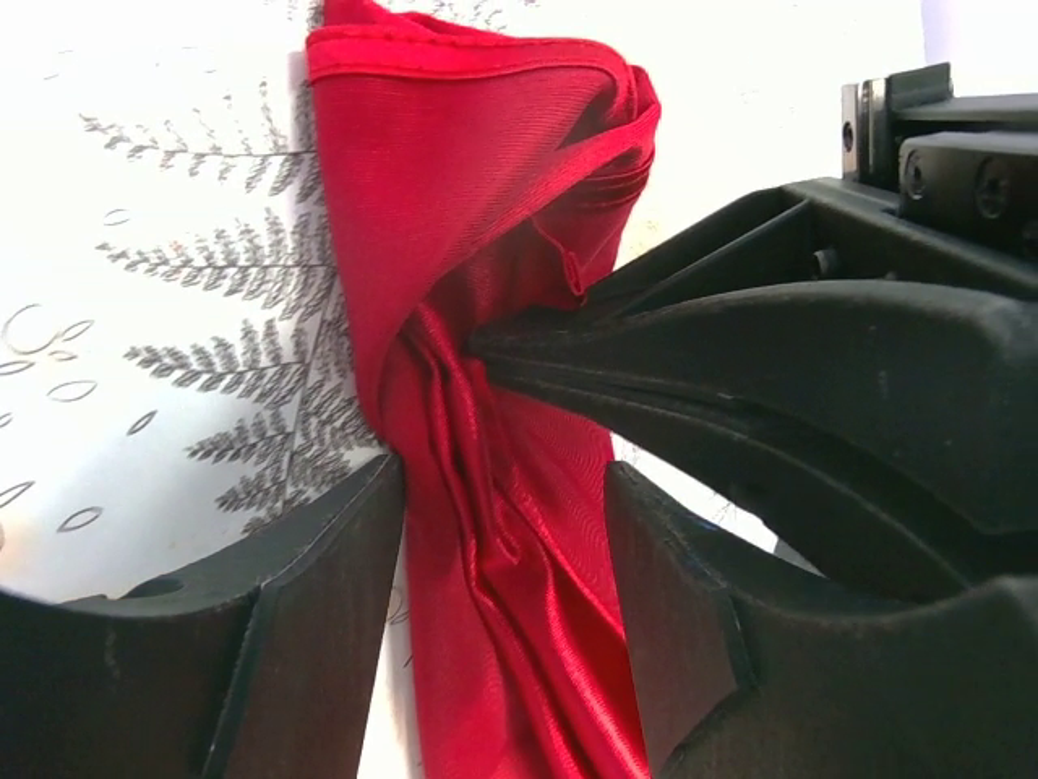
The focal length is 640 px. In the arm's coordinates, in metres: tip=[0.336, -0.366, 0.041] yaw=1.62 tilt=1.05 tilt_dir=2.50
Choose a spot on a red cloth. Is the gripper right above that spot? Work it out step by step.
Red cloth: at (484, 154)
Going straight down, the gripper lands at: (485, 468)
Offset right in the image: about -0.017 m
Offset up in the image: about 0.067 m
Image right, in the arm's axes = (cos(yaw), sin(yaw)) = (cos(1.62), sin(1.62)) = (-0.049, 0.999)
Image up, in the arm's axes = (-sin(yaw), cos(yaw)) = (-0.999, -0.049)
Move = offset right * image right + offset up * image up = -0.017 * (-0.049, 0.999) + 0.067 * (-0.999, -0.049) = (-0.066, -0.020) m
Target = tip + move = (0.336, -0.366) + (-0.066, -0.020) = (0.270, -0.386) m
Distance to move = sqrt((-0.066)^2 + (-0.020)^2) = 0.069 m
Lined up (within 0.02 m)? 0.069 >= 0.02, so no
